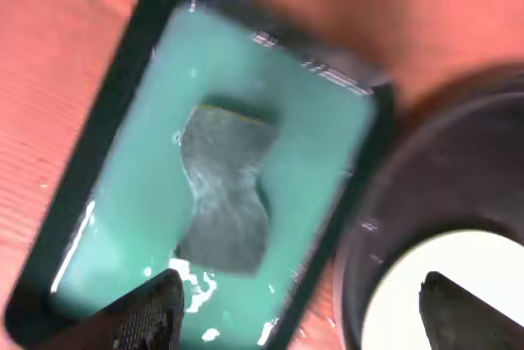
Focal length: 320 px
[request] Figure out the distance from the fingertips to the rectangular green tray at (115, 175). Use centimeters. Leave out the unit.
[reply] 19.9
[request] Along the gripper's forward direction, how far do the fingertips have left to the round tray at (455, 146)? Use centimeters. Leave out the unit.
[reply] 19.0
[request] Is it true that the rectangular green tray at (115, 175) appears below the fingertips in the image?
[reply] no
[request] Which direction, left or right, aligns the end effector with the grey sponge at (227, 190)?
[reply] left
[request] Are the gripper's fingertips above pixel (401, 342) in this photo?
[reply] yes
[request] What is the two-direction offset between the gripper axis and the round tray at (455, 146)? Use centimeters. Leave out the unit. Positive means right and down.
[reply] (13.6, 2.7)
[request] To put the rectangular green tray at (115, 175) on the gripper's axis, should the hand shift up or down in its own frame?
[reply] down
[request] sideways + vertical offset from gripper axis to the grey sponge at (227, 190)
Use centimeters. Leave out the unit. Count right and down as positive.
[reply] (-5.3, 3.8)
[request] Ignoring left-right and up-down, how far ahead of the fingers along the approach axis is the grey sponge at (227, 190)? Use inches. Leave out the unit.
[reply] 5.1
